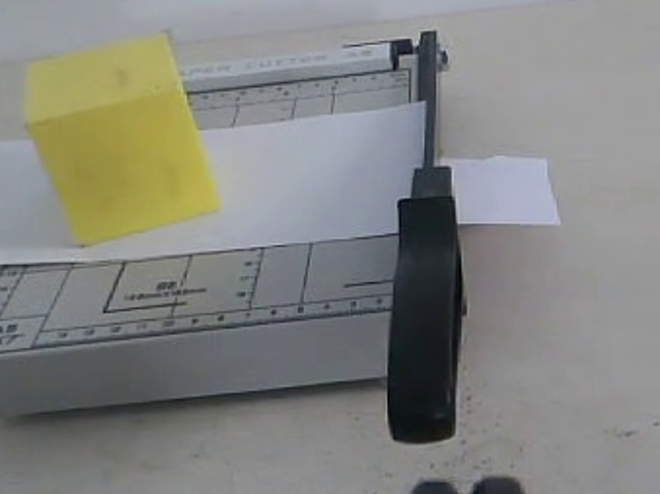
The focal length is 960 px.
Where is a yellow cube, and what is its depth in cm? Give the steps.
Location: (111, 127)
Edge pixels: (90, 51), (143, 228)
Span in the image = sqrt((143 - 90)**2 + (228 - 51)**2) = 185 px
Real span ~ 7.9 cm
Depth = focal length * real span / span in the image = 960 * 7.9 / 185 = 41.0 cm
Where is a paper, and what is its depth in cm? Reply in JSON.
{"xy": [320, 177], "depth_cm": 43.6}
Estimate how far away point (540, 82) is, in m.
0.565
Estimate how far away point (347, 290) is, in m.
0.369
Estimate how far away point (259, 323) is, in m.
0.360
